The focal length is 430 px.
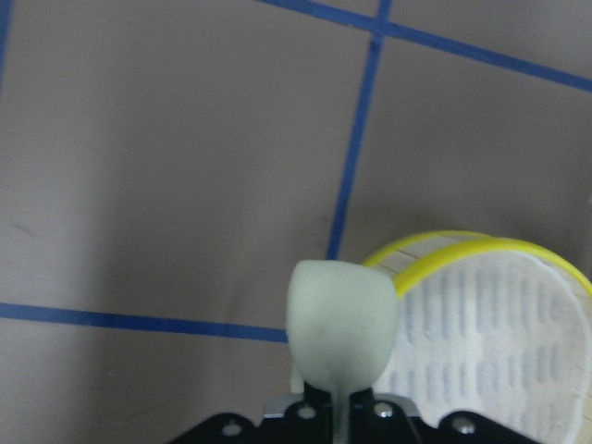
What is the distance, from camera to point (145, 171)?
0.291 m

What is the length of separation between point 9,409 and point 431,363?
276 mm

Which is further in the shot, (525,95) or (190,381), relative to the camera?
(525,95)

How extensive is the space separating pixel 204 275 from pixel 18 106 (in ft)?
0.527

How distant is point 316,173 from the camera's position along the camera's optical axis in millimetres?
317

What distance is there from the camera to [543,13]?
0.348 m

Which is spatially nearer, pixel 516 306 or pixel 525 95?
pixel 516 306

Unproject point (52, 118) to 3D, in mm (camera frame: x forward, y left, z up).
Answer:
(275, 160, 66)

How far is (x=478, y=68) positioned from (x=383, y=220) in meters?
0.144

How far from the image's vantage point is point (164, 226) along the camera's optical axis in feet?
0.971

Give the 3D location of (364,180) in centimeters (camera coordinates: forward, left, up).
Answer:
(32.5, -4.9, 3.1)

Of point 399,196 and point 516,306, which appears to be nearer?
point 516,306

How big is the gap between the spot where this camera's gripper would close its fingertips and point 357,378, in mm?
28

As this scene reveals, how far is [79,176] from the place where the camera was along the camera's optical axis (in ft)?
0.924

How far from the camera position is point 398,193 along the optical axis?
0.332 meters

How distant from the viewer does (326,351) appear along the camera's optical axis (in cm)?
14.2

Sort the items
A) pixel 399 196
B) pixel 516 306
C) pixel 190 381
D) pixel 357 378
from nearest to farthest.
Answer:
pixel 357 378 < pixel 516 306 < pixel 190 381 < pixel 399 196

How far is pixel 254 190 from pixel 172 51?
0.356 ft

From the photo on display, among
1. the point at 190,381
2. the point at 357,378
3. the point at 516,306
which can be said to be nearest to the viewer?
the point at 357,378

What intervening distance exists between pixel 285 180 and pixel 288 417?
0.706ft

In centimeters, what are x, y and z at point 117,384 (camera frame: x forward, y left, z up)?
(29.7, 12.7, -11.3)

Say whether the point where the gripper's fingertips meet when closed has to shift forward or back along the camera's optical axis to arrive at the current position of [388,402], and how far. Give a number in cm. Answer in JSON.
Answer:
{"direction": "back", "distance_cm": 4.4}

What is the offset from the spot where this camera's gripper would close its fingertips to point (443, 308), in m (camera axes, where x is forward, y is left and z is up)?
(0.097, -0.074, 0.006)

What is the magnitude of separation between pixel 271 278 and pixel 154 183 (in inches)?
4.20

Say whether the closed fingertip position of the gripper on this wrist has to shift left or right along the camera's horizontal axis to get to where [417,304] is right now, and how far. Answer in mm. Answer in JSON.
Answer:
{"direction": "right", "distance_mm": 57}

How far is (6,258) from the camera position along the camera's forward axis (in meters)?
0.275

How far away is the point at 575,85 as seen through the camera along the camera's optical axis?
14.18 inches
